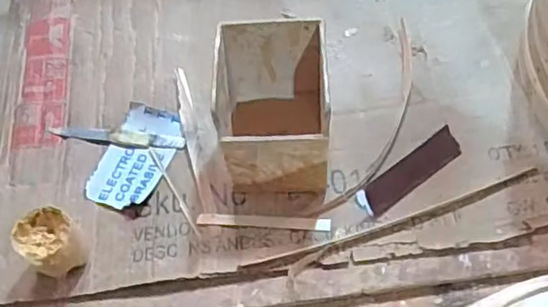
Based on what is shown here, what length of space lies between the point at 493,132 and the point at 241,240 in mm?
309

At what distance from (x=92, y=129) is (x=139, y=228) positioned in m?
0.145

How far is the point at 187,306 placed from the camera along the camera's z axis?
0.590m

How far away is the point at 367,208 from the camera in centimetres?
62.3

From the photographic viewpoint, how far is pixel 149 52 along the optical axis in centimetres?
75.4

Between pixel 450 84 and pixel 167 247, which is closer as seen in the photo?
pixel 167 247

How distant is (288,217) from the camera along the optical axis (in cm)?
62.8

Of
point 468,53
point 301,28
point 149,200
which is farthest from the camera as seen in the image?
point 468,53

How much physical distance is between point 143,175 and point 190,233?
0.305 feet

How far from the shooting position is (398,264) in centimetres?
60.3

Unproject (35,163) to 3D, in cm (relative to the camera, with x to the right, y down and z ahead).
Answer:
(-27.2, 1.1, 67.7)

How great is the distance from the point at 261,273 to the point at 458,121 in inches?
11.32

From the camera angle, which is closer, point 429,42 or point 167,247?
point 167,247

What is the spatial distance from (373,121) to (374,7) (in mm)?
179

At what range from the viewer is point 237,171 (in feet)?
2.003

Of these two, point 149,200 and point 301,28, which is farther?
point 149,200

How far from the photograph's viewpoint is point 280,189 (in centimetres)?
64.7

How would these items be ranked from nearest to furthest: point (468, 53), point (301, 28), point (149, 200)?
point (301, 28) → point (149, 200) → point (468, 53)

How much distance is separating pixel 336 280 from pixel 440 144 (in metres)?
0.191

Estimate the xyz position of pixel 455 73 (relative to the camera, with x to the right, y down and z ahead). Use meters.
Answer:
(0.219, -0.097, 0.712)

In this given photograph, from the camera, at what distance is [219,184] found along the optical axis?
0.652 m

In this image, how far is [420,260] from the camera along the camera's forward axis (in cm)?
60.5

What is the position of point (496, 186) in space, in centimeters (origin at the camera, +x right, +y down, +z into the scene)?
(24.0, 3.6, 63.2)
